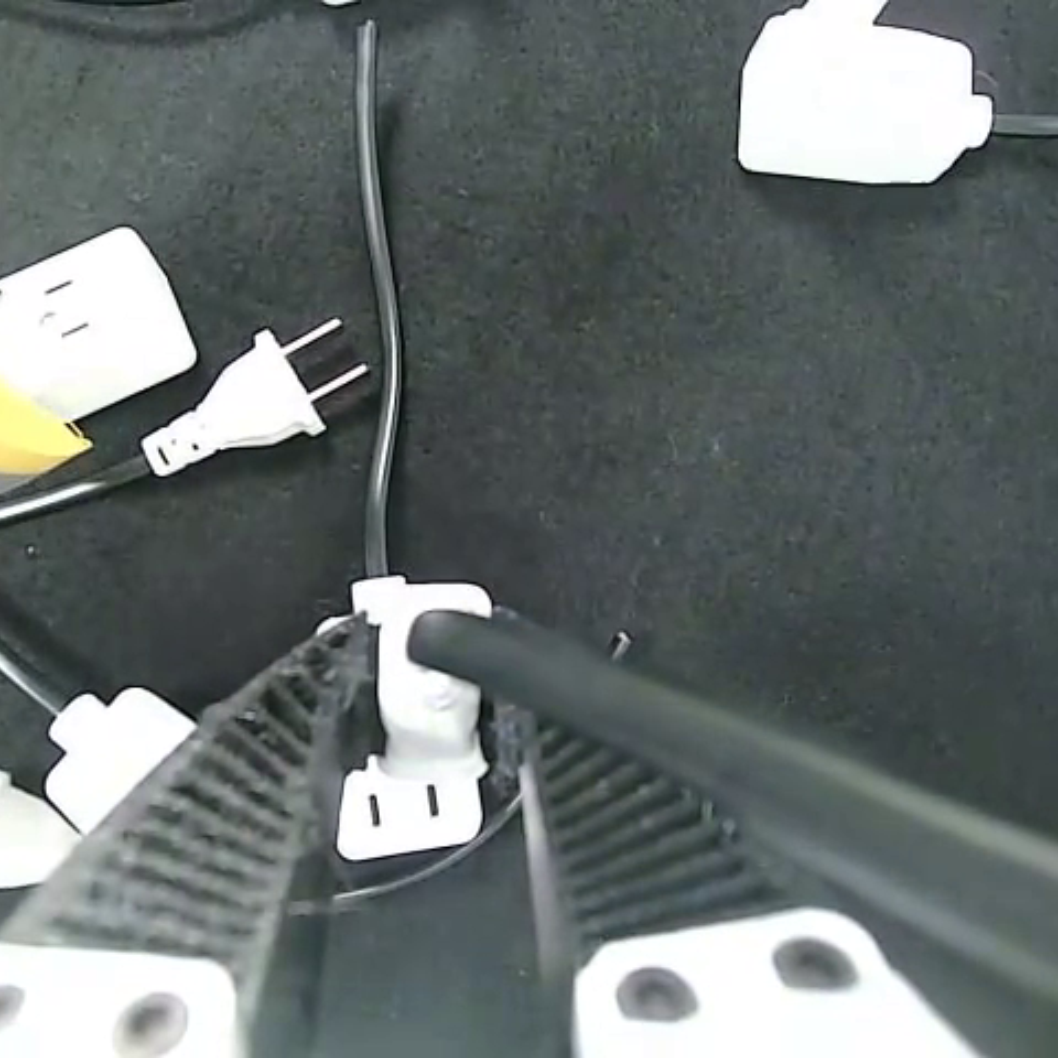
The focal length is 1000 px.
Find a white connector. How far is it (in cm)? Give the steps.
Position in the image: (261, 406)
Edge pixels: (240, 357), (265, 447)
Apparent span = √((265 - 240)² + (447 - 357)²) = 93 px
Actual span ≈ 2.1 cm
Depth = focal length · actual span / apparent span = 1000 · 2.1 / 93 = 22.6 cm
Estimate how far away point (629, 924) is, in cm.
8.5
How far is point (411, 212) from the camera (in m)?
0.24
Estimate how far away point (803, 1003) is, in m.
0.07
